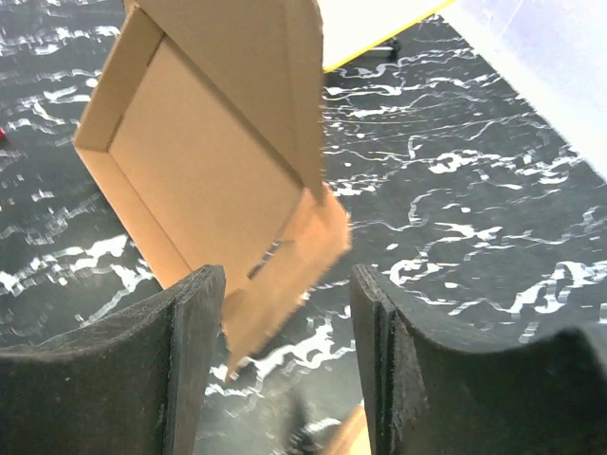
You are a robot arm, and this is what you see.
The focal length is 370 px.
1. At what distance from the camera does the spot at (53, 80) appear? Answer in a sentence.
I'd say 16.0 inches.
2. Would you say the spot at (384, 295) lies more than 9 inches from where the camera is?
no
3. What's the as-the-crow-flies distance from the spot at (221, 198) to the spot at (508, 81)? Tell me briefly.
Close to 18.1 inches.
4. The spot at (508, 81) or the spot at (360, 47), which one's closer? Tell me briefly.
The spot at (360, 47).
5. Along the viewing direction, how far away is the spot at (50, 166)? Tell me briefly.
About 13.4 inches from the camera.
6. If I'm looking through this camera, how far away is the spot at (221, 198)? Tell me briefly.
Around 10.7 inches.
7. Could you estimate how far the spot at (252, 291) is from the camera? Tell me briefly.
Somewhere near 9.0 inches.
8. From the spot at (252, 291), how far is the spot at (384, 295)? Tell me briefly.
~5.1 inches
